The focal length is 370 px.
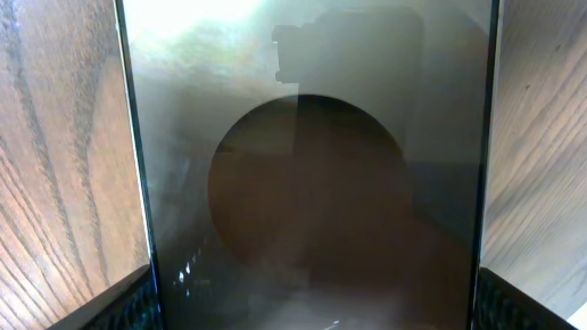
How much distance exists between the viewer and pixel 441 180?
8.0cm

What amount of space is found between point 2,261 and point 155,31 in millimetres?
192

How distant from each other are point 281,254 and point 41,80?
0.12 metres

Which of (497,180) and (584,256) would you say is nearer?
(497,180)

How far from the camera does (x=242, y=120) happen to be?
0.08 meters

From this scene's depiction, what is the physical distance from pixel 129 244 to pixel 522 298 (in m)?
0.20

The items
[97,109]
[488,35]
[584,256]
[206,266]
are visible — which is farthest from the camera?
[584,256]

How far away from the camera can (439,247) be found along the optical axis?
0.272 feet

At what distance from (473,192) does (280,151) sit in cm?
4.4

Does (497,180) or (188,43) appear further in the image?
(497,180)

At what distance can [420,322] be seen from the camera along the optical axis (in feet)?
0.29

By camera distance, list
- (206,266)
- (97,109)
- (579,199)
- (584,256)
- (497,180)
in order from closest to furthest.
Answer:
(206,266) → (97,109) → (497,180) → (579,199) → (584,256)

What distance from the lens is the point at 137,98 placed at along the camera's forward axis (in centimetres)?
8.2

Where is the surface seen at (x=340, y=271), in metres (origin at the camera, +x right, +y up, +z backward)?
(0.011, -0.025, -0.086)

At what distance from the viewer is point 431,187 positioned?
8.0 centimetres

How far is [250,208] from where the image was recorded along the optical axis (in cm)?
8.5

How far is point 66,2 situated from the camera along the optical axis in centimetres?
13.1

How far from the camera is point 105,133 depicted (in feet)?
0.55

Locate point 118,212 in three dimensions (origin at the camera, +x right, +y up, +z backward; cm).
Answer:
(-9.0, -2.4, -20.0)

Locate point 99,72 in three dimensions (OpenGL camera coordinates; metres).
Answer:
(-0.075, 0.036, -0.149)

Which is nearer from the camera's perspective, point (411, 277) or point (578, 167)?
point (411, 277)

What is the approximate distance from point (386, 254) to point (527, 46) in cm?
16.8

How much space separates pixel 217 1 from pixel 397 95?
0.135 feet
